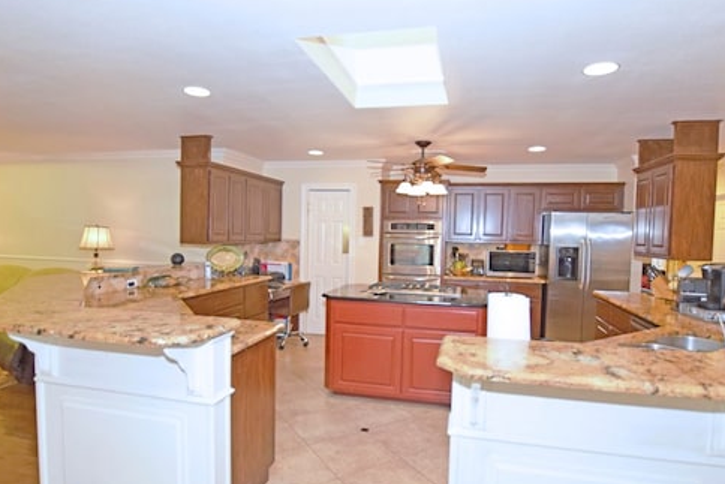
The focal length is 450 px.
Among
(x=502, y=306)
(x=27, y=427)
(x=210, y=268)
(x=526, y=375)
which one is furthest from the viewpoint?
(x=210, y=268)

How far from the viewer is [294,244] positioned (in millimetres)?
6084

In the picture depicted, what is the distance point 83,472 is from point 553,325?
16.3 ft

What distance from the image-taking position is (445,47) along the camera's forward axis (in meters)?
2.14

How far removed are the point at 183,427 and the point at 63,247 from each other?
205 inches

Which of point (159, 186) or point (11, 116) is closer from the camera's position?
point (11, 116)

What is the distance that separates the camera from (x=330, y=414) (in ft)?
11.3

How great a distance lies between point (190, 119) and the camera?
12.0 ft

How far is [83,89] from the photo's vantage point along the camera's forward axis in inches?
115

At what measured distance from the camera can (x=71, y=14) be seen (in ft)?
6.22

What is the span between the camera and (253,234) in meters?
5.38

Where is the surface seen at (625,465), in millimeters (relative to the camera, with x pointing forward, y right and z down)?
(1365, 806, 685)

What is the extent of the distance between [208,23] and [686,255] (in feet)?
11.0

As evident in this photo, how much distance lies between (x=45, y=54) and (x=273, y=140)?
227 centimetres

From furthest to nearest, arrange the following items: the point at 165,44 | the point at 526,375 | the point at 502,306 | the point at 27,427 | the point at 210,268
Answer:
the point at 210,268
the point at 27,427
the point at 165,44
the point at 502,306
the point at 526,375

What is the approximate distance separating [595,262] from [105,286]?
16.8 feet

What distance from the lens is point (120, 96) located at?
3.08 m

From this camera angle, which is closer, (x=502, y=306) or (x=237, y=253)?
(x=502, y=306)

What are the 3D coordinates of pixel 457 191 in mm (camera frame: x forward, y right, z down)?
(5886, 1243, -660)

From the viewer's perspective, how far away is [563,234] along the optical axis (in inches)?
214

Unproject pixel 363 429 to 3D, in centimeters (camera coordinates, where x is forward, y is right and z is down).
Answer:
(322, 1, 134)

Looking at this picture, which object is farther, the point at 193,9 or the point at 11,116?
the point at 11,116

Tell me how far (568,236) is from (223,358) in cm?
471
